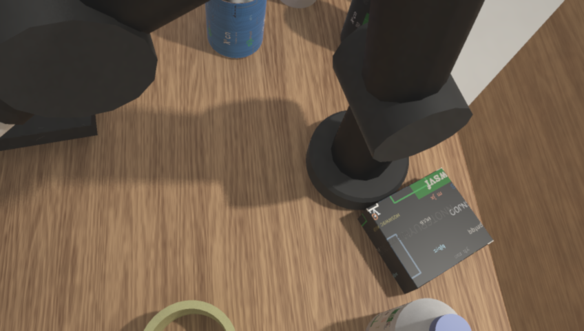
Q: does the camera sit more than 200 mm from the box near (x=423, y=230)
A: Yes
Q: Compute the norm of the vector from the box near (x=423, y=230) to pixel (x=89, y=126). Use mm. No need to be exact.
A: 390
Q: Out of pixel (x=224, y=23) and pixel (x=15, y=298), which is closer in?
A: pixel (x=15, y=298)
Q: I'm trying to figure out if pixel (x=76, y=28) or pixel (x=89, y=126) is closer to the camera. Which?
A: pixel (x=76, y=28)
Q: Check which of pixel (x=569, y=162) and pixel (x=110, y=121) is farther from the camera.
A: pixel (x=569, y=162)
